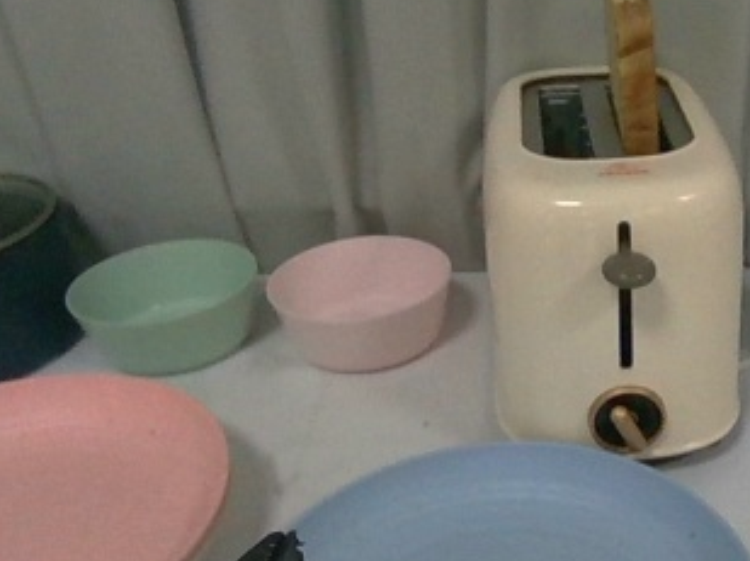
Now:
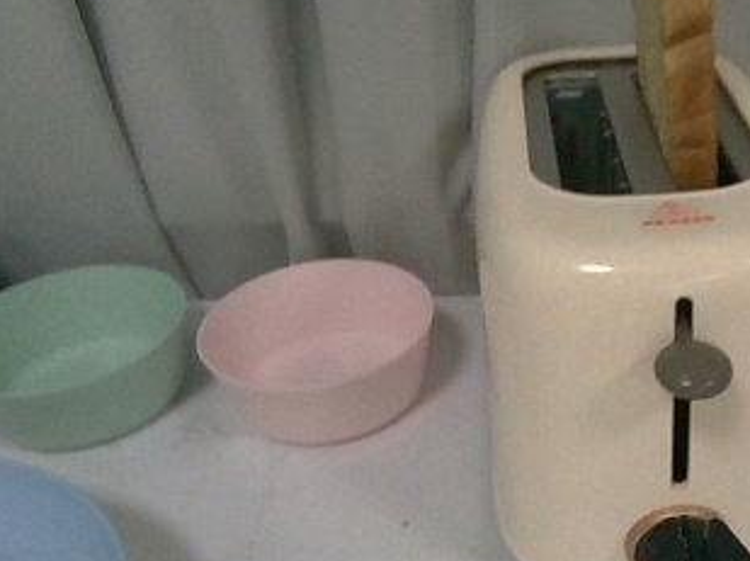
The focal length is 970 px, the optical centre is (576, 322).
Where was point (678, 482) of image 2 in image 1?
[625, 365]
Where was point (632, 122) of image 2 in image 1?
[601, 117]
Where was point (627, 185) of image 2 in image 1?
[591, 154]
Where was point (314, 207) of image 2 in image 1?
[358, 196]
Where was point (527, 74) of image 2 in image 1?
[525, 85]
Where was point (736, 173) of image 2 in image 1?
[671, 146]
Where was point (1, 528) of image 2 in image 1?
[122, 417]
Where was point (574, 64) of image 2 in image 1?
[561, 79]
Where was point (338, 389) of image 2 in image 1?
[377, 323]
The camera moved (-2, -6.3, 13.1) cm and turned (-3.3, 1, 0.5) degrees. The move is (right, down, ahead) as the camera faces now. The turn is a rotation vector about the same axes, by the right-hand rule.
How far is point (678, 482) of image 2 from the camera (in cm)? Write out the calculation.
Same point in image 1: (625, 365)
Lens distortion: small
Without the rotation = (625, 365) rotated by (3.3, -1, -0.5) degrees = (608, 309)
Disparity in y = 309 - 482 = -173 px
Pixels from centre = 309 - 322 = -13 px
Depth = (focal length * move down - pixels from centre * move ahead) / disparity = (970 * (-6.3) - (-13) * 13.1) / (-173) = (-6111 - (-170.3)) / (-173) = -5940.7 / (-173) = 34.3 cm
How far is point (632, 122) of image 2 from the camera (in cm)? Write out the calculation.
Same point in image 1: (601, 117)
Lens distortion: small
Without the rotation = (601, 117) rotated by (3.3, -1, -0.5) degrees = (582, 58)
Disparity in y = 58 - 122 = -64 px
Pixels from centre = 58 - 322 = -264 px
Depth = (focal length * move down - pixels from centre * move ahead) / disparity = (970 * (-6.3) - (-264) * 13.1) / (-64) = (-6111 - (-3458.4)) / (-64) = -2652.6 / (-64) = 41.4 cm
